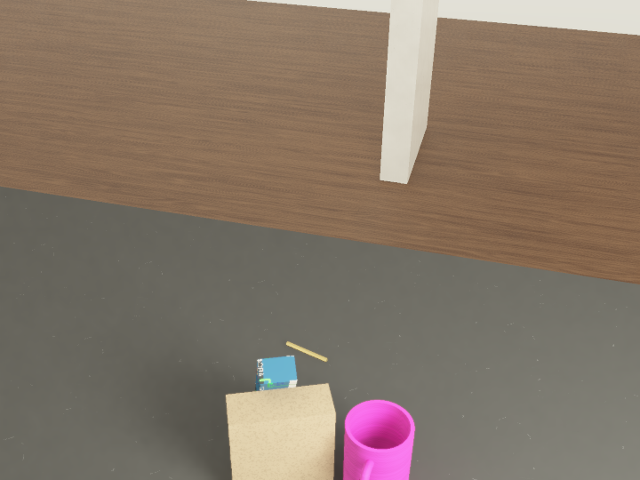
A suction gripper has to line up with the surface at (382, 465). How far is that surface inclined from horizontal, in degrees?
90°.
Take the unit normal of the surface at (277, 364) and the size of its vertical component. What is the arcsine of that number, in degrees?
59°.
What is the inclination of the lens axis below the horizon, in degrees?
33°.
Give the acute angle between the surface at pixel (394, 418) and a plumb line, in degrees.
0°.
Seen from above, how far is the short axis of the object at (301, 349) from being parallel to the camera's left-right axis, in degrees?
59°.
